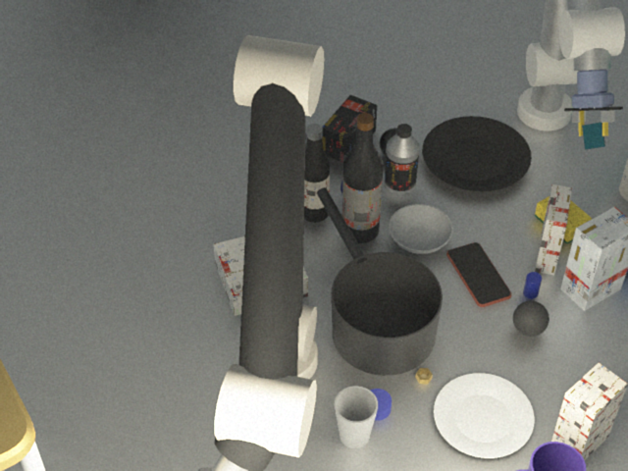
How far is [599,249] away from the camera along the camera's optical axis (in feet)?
6.54

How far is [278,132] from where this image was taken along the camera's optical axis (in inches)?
59.85

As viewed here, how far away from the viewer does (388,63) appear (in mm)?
2612

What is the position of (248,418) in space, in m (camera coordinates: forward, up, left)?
(1.380, -0.227, 0.081)

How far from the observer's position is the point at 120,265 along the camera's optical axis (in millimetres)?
2197

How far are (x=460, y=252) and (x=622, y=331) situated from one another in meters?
0.34

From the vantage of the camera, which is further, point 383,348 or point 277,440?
point 383,348

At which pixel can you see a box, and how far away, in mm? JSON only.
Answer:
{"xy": [590, 410], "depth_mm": 1777}

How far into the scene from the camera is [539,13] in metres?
2.74

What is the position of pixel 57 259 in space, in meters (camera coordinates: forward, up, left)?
(2.208, -0.048, 0.508)

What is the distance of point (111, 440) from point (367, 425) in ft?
1.47

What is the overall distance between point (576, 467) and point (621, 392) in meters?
0.14

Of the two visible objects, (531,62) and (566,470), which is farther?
(531,62)

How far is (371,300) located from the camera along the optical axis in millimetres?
2131

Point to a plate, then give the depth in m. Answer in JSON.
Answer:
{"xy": [484, 415], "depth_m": 1.959}

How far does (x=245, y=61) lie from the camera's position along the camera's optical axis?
5.088 feet

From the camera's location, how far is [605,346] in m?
2.06

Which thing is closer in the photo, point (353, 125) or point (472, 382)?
point (472, 382)

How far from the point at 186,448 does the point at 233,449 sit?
54.0cm
